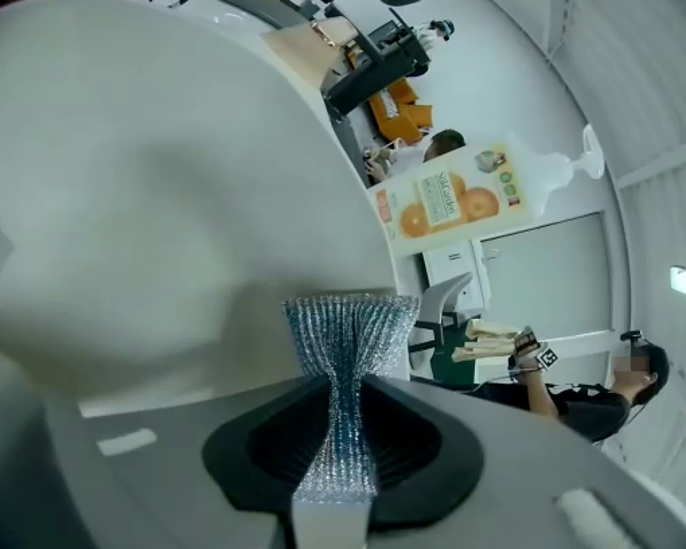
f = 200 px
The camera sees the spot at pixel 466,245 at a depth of 6.7 feet.
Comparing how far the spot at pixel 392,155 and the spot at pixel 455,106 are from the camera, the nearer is the spot at pixel 392,155.
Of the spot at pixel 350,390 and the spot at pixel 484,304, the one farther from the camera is the spot at pixel 484,304.
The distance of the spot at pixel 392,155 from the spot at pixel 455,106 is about 6.2 feet.
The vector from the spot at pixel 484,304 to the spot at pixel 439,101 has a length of 9.1 feet.
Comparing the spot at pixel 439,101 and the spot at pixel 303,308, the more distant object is the spot at pixel 439,101.
